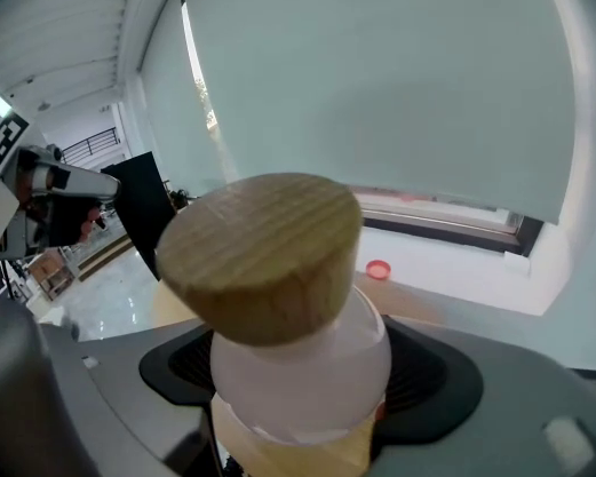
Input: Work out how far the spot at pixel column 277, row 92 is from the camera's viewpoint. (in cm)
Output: 61.7 cm
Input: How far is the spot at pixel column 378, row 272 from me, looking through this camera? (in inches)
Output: 21.9 in
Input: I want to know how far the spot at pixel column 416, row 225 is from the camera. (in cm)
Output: 65.3 cm
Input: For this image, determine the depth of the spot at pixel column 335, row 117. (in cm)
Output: 54.1 cm
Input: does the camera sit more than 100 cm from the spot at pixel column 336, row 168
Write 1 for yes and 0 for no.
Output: 0
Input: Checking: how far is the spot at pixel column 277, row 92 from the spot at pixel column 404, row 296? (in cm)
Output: 90.4 cm
